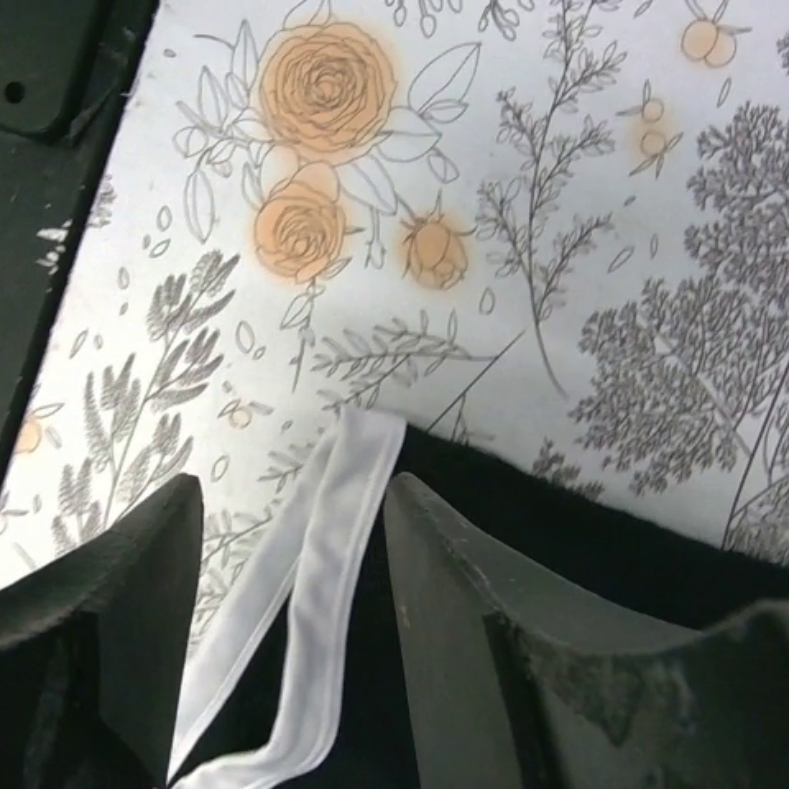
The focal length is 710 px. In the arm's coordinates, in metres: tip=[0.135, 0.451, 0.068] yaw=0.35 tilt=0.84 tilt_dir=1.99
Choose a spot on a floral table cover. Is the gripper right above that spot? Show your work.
Floral table cover: at (567, 226)
Going straight down, the gripper lands at: (309, 456)
Gap right in the image ≈ 0.073 m
Gap up in the image ≈ 0.066 m
Image right, in the arm's axes = (cos(yaw), sin(yaw)) = (cos(0.35), sin(0.35)) = (0.939, 0.343)
Image up, in the arm's axes = (-sin(yaw), cos(yaw)) = (-0.343, 0.939)
Move = gap right · image right + gap up · image up = 0.073 · (0.939, 0.343) + 0.066 · (-0.343, 0.939) = (0.046, 0.087) m
New position = tip + move = (0.135, 0.451) + (0.046, 0.087) = (0.181, 0.538) m
Distance to move = √(0.046² + 0.087²) = 0.098 m
Lined up (within 0.02 m)? 0.098 ≥ 0.02, so no
